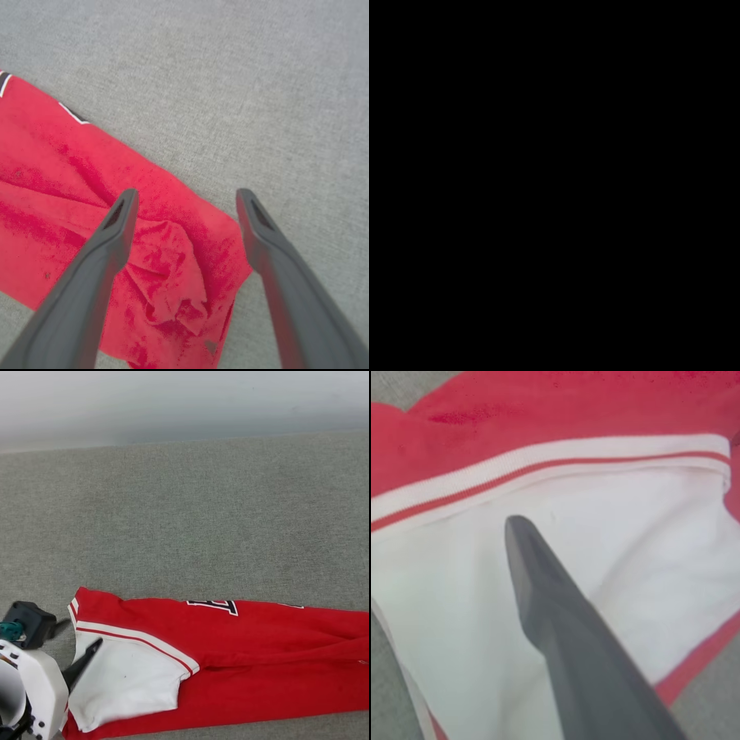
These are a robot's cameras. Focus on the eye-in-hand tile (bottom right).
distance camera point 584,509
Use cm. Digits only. 17.5
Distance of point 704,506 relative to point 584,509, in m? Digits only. 0.053
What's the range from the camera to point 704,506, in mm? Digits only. 191
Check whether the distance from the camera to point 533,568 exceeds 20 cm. No.
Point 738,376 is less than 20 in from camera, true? Yes.
